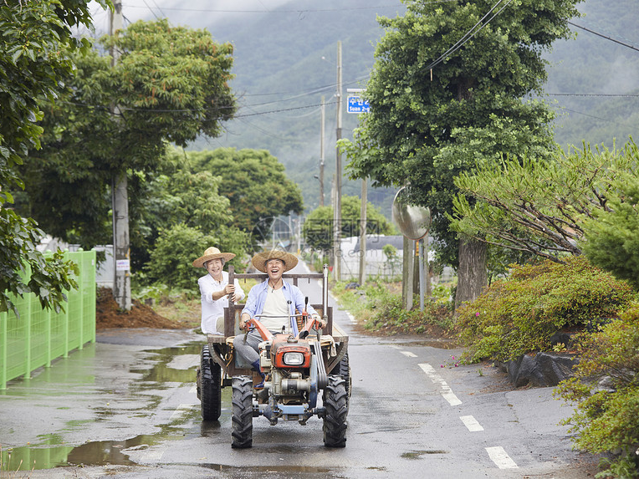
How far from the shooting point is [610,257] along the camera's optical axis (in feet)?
18.1

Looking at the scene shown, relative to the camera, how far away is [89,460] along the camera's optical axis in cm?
730

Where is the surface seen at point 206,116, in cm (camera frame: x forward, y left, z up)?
(2283, 321, 348)

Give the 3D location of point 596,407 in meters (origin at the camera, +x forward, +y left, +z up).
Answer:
(6.64, -2.28, -1.38)

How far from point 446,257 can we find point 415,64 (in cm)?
468

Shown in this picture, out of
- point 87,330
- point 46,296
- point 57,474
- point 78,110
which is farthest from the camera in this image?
point 78,110

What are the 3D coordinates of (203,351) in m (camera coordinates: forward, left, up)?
(9.36, 1.35, -1.30)

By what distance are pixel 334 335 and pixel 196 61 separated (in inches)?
543

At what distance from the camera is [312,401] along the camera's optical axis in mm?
7547

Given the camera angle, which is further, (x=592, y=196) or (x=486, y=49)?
(x=486, y=49)

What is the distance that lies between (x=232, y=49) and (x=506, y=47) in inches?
327

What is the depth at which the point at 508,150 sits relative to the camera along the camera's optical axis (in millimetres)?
16755

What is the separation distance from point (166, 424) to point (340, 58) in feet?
114

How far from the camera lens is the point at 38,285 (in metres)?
8.34

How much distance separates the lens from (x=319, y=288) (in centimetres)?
4091

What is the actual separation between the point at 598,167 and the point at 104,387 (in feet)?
24.6

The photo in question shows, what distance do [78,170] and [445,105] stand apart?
9698mm

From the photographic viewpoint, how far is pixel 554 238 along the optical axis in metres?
10.9

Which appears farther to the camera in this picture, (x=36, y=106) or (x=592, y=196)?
(x=592, y=196)

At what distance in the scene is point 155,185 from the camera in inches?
1136

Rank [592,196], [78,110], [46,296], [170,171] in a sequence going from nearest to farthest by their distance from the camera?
[46,296]
[592,196]
[78,110]
[170,171]

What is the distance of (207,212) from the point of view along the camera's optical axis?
37.8 m

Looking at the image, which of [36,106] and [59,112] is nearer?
[36,106]
